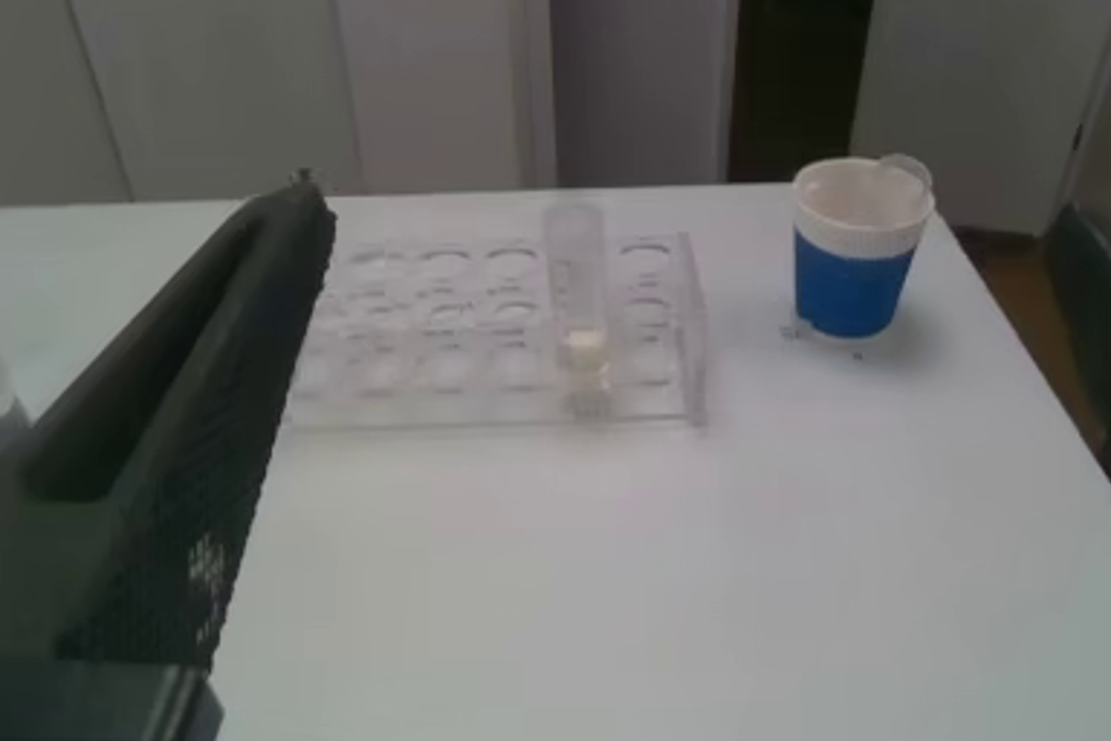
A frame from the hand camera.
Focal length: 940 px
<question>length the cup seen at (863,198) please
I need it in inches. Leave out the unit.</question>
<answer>4</answer>
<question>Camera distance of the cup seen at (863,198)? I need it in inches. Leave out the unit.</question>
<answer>21</answer>
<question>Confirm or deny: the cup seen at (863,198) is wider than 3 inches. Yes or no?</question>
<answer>No</answer>
